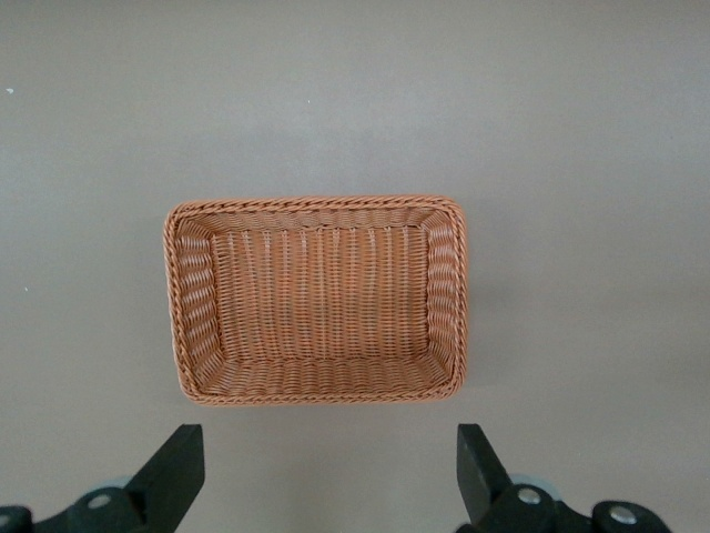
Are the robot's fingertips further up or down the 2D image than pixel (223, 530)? up
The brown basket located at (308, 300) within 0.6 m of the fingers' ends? yep
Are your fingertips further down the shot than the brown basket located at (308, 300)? yep
